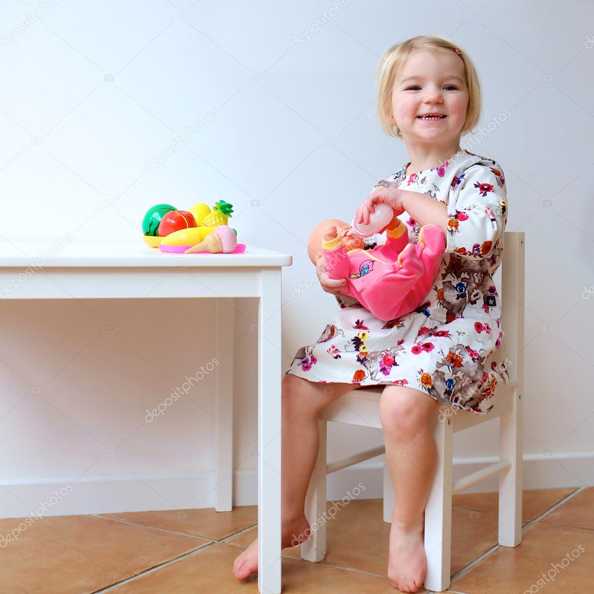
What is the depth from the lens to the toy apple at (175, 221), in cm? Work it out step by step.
Opposite edges: (158, 229), (194, 217)
Physical span across the line of sight ~ 6.0 cm
Span in pixels = sqrt((194 - 158)**2 + (229 - 217)**2) = 38 px
Focal length ~ 1440 px
Depth = focal length * physical span / span in pixels = 1440 * 6.0 / 38 = 227.4 cm
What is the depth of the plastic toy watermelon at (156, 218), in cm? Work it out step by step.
Opposite edges: (166, 203), (144, 235)
Physical span across the line of sight ~ 6.2 cm
Span in pixels = sqrt((166 - 144)**2 + (235 - 203)**2) = 39 px
Depth = focal length * physical span / span in pixels = 1440 * 6.2 / 39 = 228.9 cm
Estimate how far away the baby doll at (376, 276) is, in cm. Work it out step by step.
Opposite edges: (321, 251), (444, 251)
Physical span across the line of sight ~ 18.9 cm
Span in pixels = 444 - 321 = 123 px
Depth = focal length * physical span / span in pixels = 1440 * 18.9 / 123 = 221.3 cm
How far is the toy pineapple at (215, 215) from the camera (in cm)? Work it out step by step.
Opposite edges: (223, 200), (209, 227)
Physical span across the line of sight ~ 4.7 cm
Span in pixels = sqrt((223 - 209)**2 + (227 - 200)**2) = 30 px
Depth = focal length * physical span / span in pixels = 1440 * 4.7 / 30 = 225.6 cm
